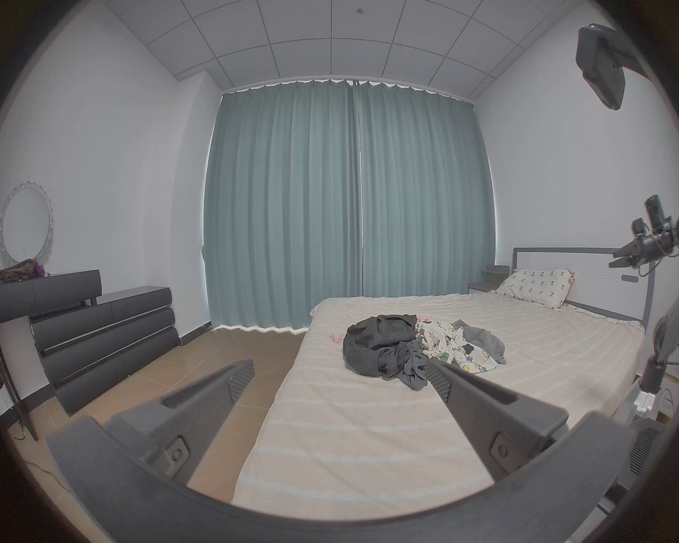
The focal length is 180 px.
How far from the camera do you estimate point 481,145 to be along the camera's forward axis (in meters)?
1.639

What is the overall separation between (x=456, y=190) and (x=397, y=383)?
2.093 meters

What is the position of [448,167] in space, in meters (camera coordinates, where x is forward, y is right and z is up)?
(1.683, 1.229, 1.164)

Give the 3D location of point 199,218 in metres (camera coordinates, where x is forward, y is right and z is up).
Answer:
(1.597, -1.447, 0.558)

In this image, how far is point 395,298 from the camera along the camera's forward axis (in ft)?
4.836

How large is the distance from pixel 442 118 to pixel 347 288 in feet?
7.673

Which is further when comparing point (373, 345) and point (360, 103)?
point (360, 103)

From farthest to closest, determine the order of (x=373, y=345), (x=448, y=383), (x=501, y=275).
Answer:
(x=501, y=275) → (x=373, y=345) → (x=448, y=383)

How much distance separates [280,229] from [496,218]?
2.450m

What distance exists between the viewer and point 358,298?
4.962ft

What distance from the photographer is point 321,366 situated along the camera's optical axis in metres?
0.565

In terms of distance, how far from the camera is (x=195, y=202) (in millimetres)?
1488

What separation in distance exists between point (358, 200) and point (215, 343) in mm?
1941

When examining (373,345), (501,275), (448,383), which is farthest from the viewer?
(501,275)

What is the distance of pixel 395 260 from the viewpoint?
177.2 centimetres

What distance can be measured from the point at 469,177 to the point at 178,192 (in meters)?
3.025

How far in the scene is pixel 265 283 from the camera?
5.877 feet

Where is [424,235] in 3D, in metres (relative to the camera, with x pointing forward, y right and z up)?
(1.760, 0.893, 0.366)

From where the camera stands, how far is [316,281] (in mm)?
1790

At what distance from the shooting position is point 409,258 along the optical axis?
1.776 meters

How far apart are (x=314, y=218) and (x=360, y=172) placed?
2.119 ft

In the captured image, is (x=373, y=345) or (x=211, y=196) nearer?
(x=373, y=345)

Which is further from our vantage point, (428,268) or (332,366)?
(428,268)
